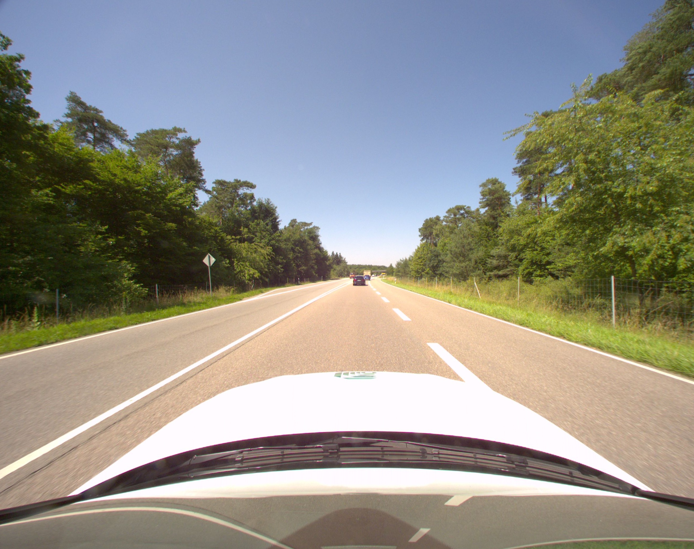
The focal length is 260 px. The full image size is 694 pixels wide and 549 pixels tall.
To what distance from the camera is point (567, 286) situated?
15785 millimetres

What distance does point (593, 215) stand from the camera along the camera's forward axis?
1027 cm

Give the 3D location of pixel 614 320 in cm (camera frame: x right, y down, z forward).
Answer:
(810, 145, 801)

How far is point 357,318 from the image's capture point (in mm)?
8929

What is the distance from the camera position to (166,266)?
59.8ft

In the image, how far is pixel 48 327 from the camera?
7.67m

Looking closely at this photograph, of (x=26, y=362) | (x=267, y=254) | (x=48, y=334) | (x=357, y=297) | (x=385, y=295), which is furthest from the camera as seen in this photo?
(x=267, y=254)

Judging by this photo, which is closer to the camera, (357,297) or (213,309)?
(213,309)

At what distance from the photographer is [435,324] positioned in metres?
8.00

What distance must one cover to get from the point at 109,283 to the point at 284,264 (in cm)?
3566

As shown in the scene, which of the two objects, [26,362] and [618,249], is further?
[618,249]

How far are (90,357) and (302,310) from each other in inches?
280

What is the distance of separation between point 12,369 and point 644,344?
11074 millimetres

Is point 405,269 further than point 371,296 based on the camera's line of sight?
Yes

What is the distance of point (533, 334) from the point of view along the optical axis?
6660 mm

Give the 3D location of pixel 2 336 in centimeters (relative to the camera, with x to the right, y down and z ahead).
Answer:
(-900, 161, 668)

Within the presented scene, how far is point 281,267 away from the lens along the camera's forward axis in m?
47.1

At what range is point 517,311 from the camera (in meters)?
9.92

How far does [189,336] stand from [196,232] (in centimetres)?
1979

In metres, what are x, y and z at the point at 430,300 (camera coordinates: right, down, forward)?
(4.68, 1.63, 15.37)

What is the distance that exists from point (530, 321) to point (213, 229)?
3146 centimetres

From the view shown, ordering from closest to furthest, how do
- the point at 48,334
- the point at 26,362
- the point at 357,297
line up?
the point at 26,362, the point at 48,334, the point at 357,297

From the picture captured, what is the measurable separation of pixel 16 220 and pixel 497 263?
128 feet
